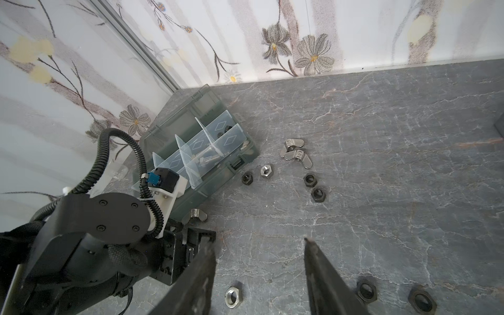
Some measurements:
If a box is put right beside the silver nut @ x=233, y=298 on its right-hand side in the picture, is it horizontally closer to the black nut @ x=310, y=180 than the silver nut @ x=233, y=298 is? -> Yes
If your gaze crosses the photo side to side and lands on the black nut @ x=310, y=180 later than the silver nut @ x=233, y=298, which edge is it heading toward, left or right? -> Right
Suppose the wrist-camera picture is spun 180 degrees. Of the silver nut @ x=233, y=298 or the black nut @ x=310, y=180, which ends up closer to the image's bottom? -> The black nut
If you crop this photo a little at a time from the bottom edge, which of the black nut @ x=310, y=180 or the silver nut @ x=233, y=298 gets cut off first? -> The silver nut
